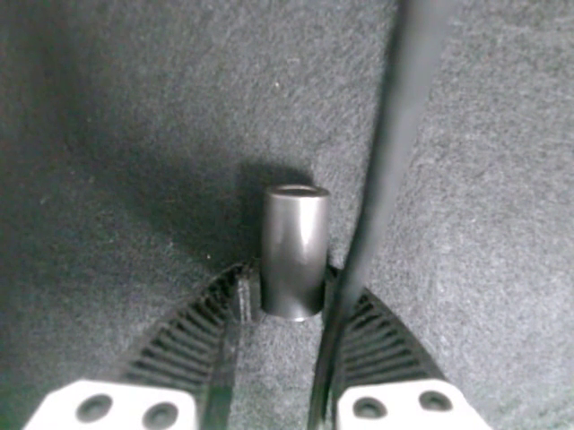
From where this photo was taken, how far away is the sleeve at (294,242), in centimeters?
Roughly 12.5 centimeters.
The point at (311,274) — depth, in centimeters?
Its depth is about 12.9 centimeters.
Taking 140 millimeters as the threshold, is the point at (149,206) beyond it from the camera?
yes
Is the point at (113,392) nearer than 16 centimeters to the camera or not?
yes
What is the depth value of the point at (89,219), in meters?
It's 0.175 meters away.
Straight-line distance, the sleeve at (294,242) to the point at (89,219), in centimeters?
Somewhere around 10.3 centimeters.
